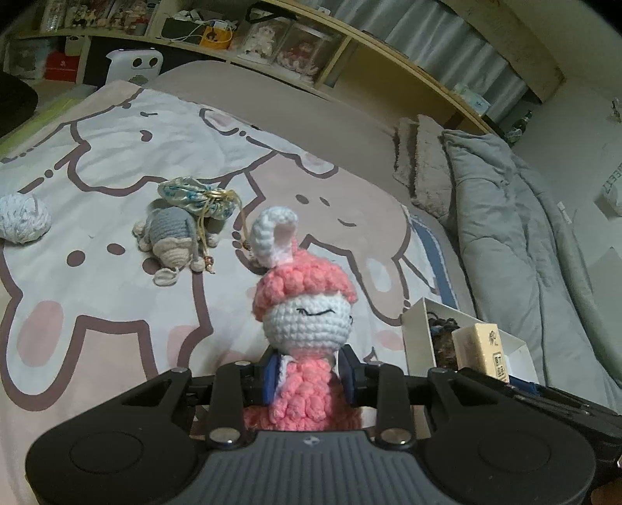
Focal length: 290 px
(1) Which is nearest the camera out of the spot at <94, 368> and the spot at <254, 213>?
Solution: the spot at <94, 368>
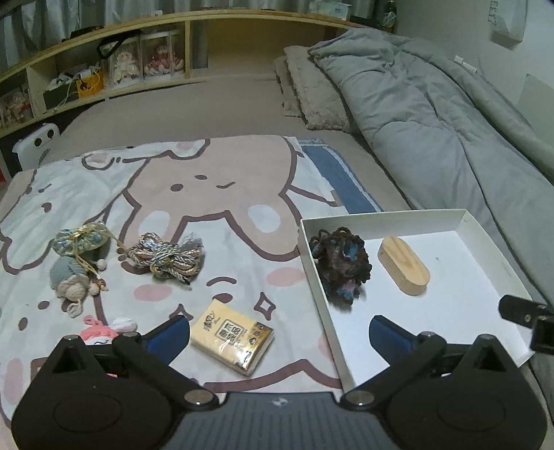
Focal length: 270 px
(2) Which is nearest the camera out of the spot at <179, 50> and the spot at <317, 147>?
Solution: the spot at <317, 147>
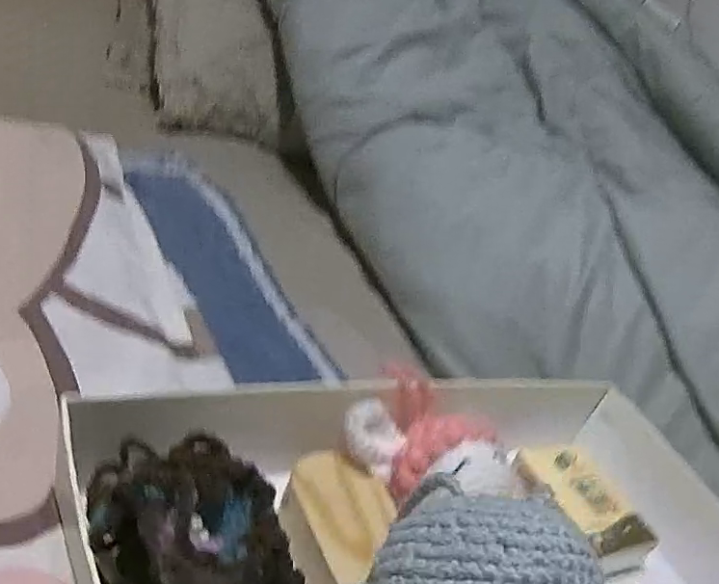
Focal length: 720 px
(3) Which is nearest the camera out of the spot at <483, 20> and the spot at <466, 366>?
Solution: the spot at <466, 366>
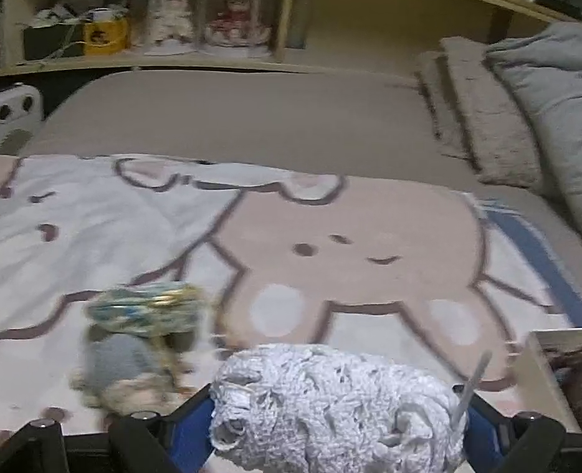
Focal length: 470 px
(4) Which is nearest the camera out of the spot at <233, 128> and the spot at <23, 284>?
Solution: the spot at <23, 284>
